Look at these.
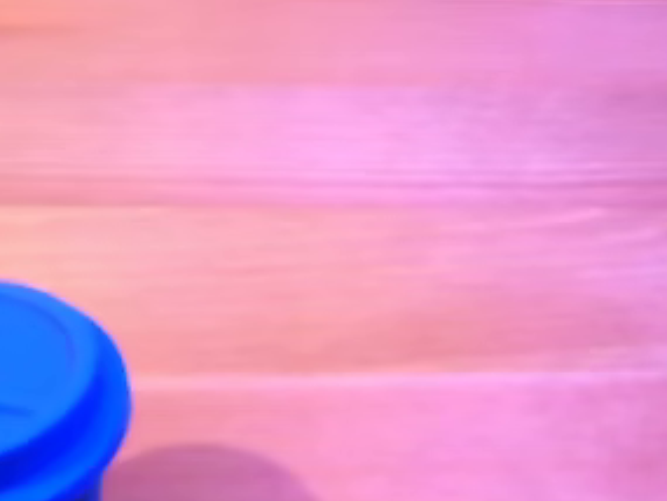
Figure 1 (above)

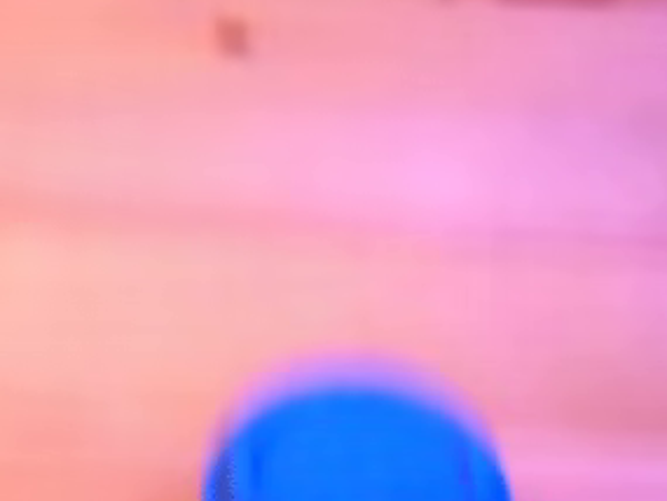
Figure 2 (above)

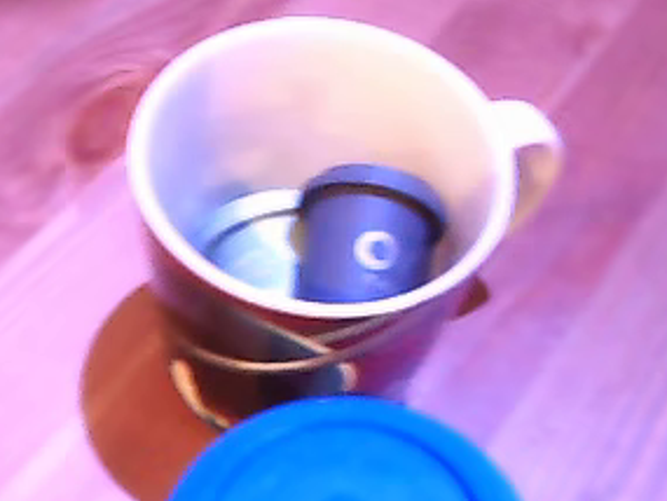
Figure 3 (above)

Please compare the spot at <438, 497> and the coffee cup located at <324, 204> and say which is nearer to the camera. the spot at <438, 497>
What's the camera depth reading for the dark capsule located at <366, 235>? 24.3 centimeters
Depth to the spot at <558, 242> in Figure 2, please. 20.7 centimeters
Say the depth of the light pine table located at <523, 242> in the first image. 20.8 centimeters
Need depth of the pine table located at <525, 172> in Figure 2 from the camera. 22.2 centimeters
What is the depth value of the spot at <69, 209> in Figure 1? 20.3 centimeters
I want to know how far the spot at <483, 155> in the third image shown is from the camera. 24.1 centimeters
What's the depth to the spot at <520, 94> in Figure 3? 35.6 centimeters
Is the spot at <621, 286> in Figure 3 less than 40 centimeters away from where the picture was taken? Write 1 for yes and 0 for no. 1
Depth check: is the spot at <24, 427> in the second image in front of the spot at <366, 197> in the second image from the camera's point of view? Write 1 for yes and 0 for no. 1
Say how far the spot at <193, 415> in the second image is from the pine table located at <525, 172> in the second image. 9.1 centimeters
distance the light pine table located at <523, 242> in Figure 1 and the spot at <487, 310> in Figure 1 2.2 centimeters
